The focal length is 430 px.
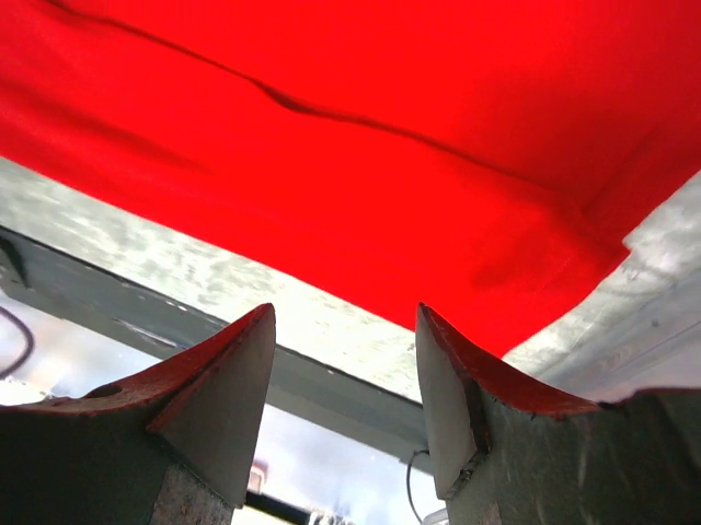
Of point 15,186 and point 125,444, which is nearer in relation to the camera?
point 125,444

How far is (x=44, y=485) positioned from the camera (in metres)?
0.046

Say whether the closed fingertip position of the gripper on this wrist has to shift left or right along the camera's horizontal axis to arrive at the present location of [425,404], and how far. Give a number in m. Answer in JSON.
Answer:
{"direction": "right", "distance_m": 0.024}

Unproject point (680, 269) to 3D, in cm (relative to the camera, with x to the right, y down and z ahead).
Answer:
(13.7, 0.4, 18.1)

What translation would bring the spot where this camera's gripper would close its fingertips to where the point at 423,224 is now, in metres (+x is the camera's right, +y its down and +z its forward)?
(0.036, -0.036, 0.057)

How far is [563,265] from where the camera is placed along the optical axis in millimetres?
178

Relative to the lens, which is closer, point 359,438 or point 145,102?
point 145,102

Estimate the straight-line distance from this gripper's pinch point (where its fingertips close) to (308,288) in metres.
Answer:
0.130

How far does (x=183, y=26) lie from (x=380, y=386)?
275mm

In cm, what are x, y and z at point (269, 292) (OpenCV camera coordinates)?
(-6.1, 2.2, 29.4)

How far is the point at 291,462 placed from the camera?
572mm

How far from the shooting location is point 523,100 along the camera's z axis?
152 mm

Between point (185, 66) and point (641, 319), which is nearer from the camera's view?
point (185, 66)

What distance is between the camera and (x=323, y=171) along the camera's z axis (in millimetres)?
202

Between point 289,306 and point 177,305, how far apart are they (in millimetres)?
113

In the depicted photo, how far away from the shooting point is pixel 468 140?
17.0 centimetres

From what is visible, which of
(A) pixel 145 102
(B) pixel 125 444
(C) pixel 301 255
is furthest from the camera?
(C) pixel 301 255

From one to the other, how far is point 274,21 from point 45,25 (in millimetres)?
114

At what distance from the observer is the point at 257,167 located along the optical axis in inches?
8.42

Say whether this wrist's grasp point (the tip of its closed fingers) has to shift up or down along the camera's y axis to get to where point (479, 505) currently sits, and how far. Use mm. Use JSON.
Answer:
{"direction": "down", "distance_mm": 23}

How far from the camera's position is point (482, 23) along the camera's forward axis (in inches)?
5.47

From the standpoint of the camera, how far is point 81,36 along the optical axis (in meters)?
0.189

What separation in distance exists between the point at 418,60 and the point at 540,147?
56 mm

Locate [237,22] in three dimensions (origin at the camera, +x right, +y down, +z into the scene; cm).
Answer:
(-4.7, -9.1, 16.4)

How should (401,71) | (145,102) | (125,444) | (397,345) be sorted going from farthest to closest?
(397,345)
(145,102)
(401,71)
(125,444)

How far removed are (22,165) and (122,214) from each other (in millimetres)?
61
